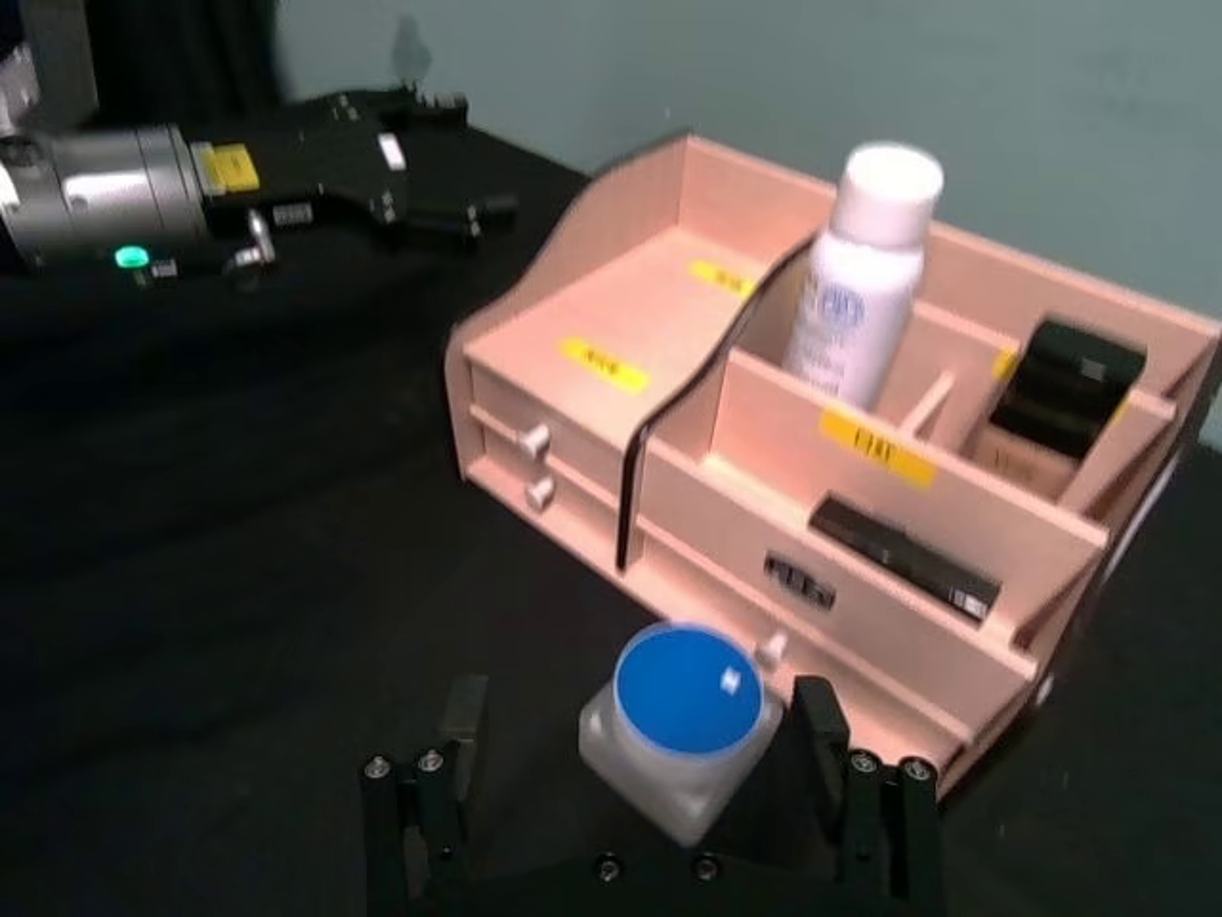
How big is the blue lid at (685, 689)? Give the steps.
True size ≈ 5.1 cm
Edge pixels: (615, 689), (760, 689)
Apparent size = 760 - 615 = 145 px
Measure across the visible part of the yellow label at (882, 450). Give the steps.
True size ≈ 4.9 cm
Edge pixels: (821, 417), (933, 479)
Apparent size = √((933 - 821)² + (479 - 417)²) = 128 px
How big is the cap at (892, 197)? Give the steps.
True size ≈ 3.3 cm
Edge pixels: (840, 183), (932, 208)
Apparent size = √((932 - 840)² + (208 - 183)²) = 95 px
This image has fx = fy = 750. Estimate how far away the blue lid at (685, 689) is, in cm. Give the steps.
Distance = focal length · true size / apparent size = 750 · 5.1 / 145 = 26.4 cm
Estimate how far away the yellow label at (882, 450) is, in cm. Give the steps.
Distance = focal length · true size / apparent size = 750 · 4.9 / 128 = 28.7 cm
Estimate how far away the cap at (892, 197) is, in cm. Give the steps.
Distance = focal length · true size / apparent size = 750 · 3.3 / 95 = 26.1 cm
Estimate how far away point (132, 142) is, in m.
0.33
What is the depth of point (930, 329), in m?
0.32
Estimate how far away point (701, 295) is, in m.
0.40
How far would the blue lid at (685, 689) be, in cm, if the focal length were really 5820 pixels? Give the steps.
Distance = focal length · true size / apparent size = 5820 · 5.1 / 145 = 204.7 cm
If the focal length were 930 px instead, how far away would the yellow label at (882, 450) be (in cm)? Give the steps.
Distance = focal length · true size / apparent size = 930 · 4.9 / 128 = 35.6 cm
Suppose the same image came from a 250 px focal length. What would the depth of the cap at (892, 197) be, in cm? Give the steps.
Distance = focal length · true size / apparent size = 250 · 3.3 / 95 = 8.7 cm
